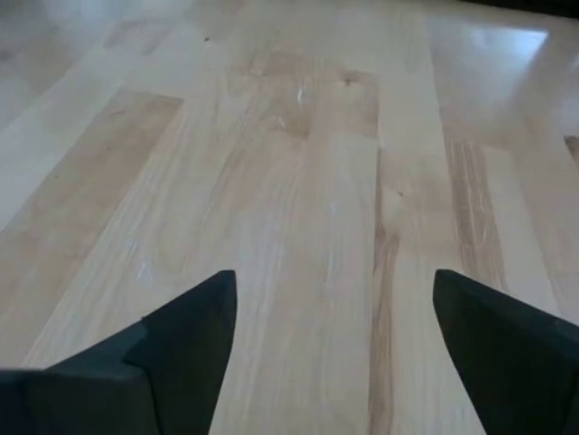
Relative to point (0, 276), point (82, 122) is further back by 3.0 inches.
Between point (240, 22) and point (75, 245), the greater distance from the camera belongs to point (240, 22).
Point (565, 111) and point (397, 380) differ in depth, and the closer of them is point (397, 380).
